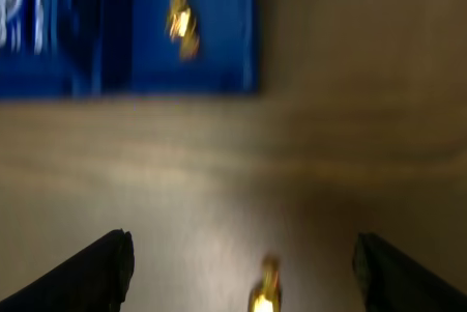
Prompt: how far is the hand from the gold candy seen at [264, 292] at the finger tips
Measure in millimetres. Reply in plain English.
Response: The distance from the fingertips to the gold candy seen at [264, 292] is 140 millimetres.

